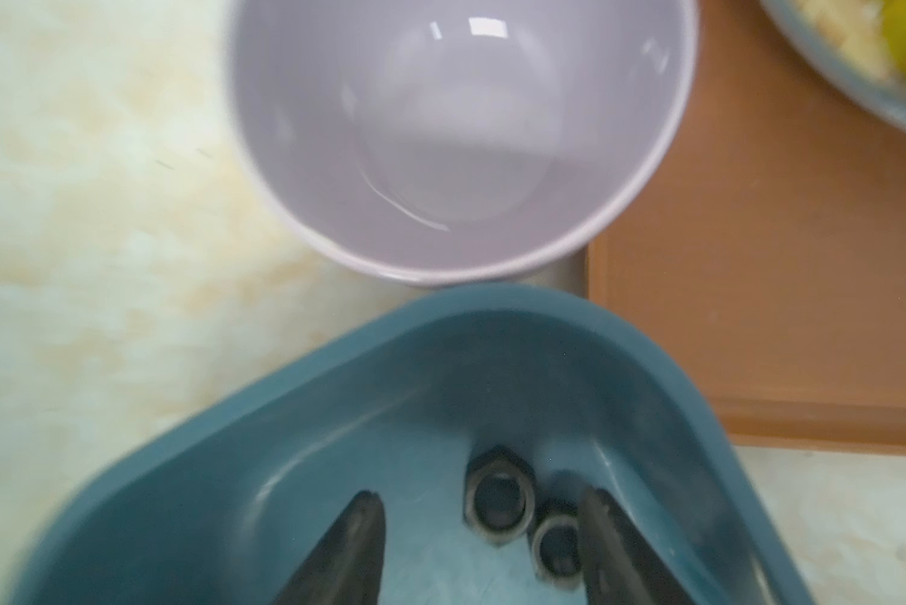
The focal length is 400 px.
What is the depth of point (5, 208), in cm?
17.1
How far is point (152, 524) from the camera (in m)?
0.109
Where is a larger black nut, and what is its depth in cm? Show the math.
Pixel: (500, 478)
Endpoints: (464, 496), (536, 496)
Apparent span = 536 − 464 = 72 px
Actual span ≈ 2.4 cm
Depth = focal length × actual span / apparent span = 400 × 2.4 / 72 = 13.3 cm
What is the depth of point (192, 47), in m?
0.175
